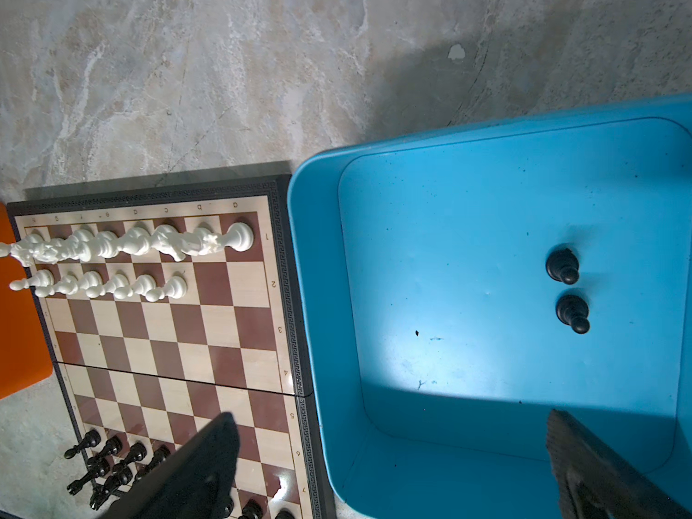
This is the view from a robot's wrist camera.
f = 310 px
What distance is there between the point at column 347, row 106 and the point at column 464, row 438? (Unit: inches) A rough figure will do. 8
I'm wondering how far the point at column 373, row 465 is from the point at column 508, row 488. (Unit: inches) A rough figure will do. 3
Tell me how far into the scene the point at column 347, row 106 sits, measured from the camera. (Unit: inches) A rough figure will do. 7
what depth is the point at column 109, row 393 at
(Unit: inches) A rough figure will do. 13
